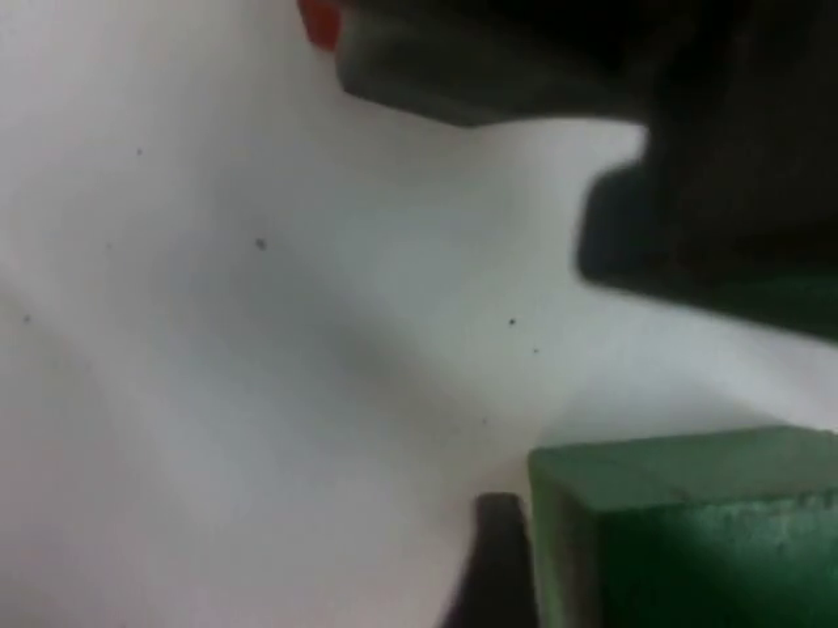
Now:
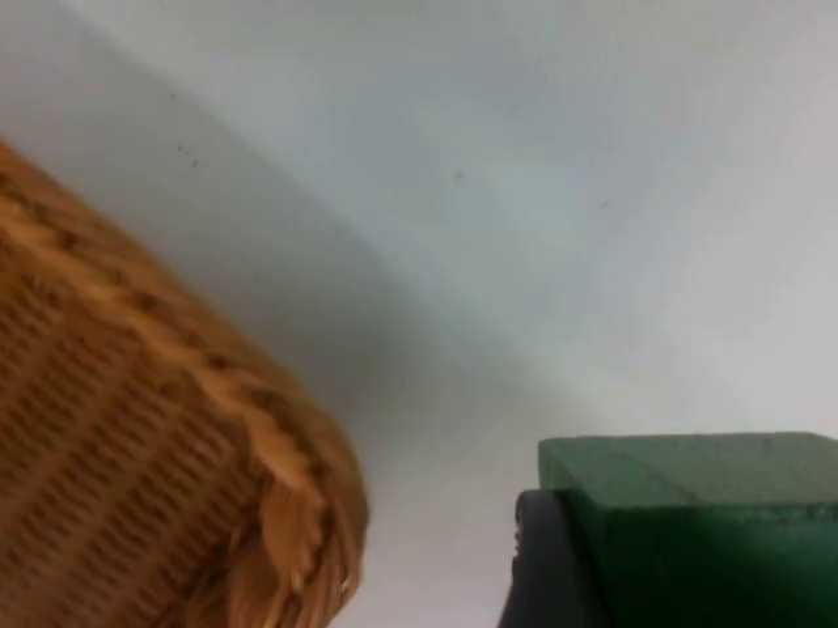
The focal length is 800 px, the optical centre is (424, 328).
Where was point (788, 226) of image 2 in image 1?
[805, 382]
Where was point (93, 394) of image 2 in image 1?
out of view
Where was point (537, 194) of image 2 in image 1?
[388, 284]
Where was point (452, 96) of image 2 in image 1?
[249, 92]
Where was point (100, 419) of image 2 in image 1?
out of view
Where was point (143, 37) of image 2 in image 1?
out of view
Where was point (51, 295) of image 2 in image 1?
out of view
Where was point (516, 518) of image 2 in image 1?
on the gripper
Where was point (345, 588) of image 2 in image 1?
out of view
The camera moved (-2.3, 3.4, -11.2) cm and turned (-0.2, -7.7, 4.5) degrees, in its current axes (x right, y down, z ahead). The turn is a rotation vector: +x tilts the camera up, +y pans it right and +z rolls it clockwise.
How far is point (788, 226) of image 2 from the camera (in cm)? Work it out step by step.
Match in image 1: (805, 382)
Lens distortion: small
Without the rotation = (805, 382) rotated by (0.2, 7.7, -4.5) degrees = (950, 346)
Disparity in x = 950 - 788 = 162 px
Pixels from centre = 950 - 424 = 526 px
Depth = (focal length · move right - pixels from centre · move ahead) / disparity = (800 · (-2.3) - 526 · (-11.2)) / 162 = (-1840 - (-5891.2)) / 162 = 4051.2 / 162 = 25.0 cm
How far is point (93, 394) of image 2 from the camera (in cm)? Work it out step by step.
Match in image 1: out of view, so can't triangulate
Depth by eye ≈ 25.4 cm
